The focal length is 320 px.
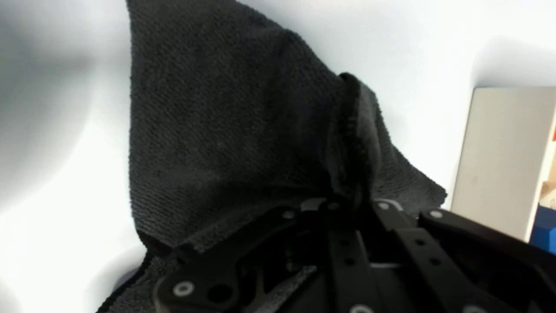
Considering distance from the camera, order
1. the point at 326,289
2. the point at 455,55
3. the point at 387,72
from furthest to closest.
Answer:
the point at 455,55
the point at 387,72
the point at 326,289

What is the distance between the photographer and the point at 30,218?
16.1 centimetres

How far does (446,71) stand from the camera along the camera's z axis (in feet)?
0.801

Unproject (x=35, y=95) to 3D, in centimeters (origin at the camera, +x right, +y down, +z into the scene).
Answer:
(-11.6, -3.0, 15.2)

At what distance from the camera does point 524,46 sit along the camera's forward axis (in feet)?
0.890

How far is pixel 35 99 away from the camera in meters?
0.152

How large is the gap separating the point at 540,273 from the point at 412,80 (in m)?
0.170

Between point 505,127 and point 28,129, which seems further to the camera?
point 505,127

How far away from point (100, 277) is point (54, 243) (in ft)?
0.102

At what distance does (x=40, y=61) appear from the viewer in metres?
0.150

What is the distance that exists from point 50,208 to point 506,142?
29.5cm

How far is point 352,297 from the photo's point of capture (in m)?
0.073

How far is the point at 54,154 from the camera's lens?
6.28 inches

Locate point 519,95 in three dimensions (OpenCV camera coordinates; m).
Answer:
(0.170, -0.044, 0.227)

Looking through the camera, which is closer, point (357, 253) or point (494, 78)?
point (357, 253)

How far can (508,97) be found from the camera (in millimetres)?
233

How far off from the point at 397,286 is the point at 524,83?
28.4 cm
